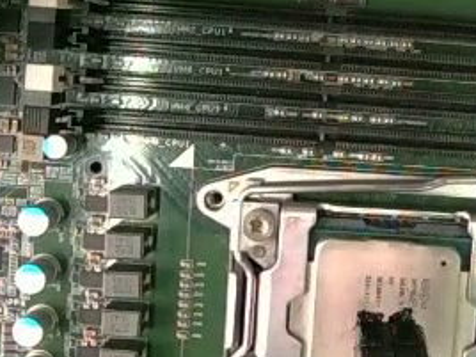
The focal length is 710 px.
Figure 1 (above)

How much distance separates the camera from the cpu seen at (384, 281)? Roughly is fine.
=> Approx. 19 centimeters
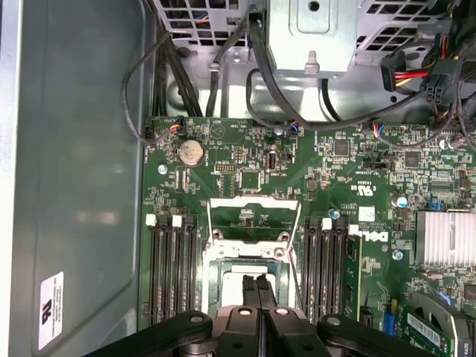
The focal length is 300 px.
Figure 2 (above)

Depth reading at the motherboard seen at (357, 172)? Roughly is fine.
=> Approx. 24 centimeters
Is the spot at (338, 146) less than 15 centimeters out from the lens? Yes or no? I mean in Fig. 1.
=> No
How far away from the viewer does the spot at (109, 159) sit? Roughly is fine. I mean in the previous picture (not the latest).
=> Approx. 20 centimeters
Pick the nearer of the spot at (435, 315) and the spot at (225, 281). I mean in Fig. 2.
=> The spot at (435, 315)
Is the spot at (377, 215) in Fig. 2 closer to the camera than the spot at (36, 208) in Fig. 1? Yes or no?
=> No
